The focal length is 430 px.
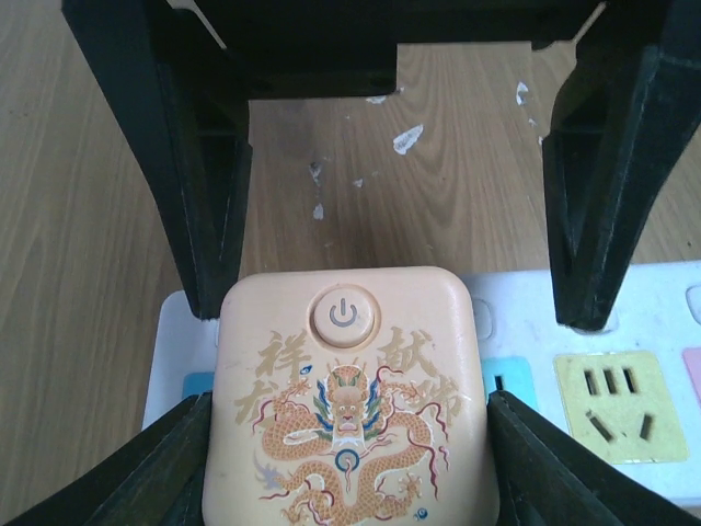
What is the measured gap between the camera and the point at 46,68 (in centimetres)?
27.3

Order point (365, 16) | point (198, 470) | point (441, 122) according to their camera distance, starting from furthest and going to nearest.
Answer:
point (441, 122)
point (365, 16)
point (198, 470)

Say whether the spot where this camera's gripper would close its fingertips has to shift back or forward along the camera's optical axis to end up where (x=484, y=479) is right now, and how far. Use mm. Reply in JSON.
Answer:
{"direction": "back", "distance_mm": 17}

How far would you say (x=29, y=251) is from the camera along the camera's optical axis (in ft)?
0.698

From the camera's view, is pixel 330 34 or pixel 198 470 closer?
pixel 198 470

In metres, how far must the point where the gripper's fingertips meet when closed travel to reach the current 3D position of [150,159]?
0.074

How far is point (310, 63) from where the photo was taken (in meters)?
0.128

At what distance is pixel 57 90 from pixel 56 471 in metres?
0.223

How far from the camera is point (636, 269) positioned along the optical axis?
15.4 cm

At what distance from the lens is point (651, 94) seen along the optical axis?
0.270 ft

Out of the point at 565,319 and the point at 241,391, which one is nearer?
the point at 241,391

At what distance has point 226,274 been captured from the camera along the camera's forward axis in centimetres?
11.6

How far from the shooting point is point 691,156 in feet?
0.686

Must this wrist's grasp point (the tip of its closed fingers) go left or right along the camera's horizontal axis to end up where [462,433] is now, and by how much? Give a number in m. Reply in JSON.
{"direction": "right", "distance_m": 0.021}

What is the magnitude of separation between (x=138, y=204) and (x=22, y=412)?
106 mm

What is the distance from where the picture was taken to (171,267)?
0.203 meters

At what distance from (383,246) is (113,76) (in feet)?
0.432

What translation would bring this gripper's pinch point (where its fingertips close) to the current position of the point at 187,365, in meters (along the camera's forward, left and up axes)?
(0.055, 0.057, 0.000)

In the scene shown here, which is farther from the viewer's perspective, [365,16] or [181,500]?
[365,16]

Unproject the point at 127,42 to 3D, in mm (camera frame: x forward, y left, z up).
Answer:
(87, 45, 46)

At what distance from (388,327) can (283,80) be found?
9.0 cm

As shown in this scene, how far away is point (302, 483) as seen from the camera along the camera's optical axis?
0.078 m

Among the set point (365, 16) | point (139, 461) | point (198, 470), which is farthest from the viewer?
point (365, 16)

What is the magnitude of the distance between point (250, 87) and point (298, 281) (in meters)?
0.079

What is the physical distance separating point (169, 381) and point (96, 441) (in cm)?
5.4

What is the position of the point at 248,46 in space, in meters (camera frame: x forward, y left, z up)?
(0.121, 0.029, 0.063)

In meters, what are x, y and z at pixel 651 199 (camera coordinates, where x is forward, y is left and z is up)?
(0.089, -0.063, 0.014)
